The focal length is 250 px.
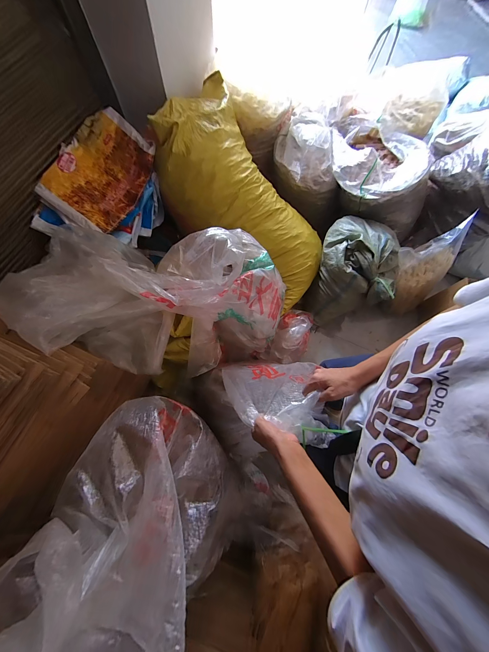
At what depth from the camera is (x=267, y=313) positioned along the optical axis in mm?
970

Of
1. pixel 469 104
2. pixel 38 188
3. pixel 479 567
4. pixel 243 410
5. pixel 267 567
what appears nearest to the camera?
pixel 479 567

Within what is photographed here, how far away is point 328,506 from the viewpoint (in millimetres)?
345

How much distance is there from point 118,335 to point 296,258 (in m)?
0.805

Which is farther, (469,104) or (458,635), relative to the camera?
(469,104)

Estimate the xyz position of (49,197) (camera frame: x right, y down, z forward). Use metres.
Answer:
(-0.714, -0.469, 0.899)

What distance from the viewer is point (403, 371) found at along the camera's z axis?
0.900ft

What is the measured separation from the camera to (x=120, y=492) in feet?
1.766

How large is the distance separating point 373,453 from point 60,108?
4.610 feet

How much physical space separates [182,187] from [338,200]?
76.3 cm

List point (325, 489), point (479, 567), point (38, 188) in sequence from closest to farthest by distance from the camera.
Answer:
point (479, 567)
point (325, 489)
point (38, 188)

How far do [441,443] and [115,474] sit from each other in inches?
24.66

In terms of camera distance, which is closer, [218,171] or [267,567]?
[267,567]

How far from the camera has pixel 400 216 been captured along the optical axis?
1194mm

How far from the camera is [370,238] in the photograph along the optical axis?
109.7 centimetres

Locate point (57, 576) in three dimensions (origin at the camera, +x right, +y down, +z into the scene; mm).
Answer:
(-296, 395, 388)

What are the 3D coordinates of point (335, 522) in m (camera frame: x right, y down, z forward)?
(0.123, 0.266, 0.333)

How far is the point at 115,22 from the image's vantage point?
791 mm

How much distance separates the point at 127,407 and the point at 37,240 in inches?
30.09

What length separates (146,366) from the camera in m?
0.795

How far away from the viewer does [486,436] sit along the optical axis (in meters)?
0.165

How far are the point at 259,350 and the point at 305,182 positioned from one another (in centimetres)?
81.1

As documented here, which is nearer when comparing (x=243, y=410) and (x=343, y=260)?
(x=243, y=410)
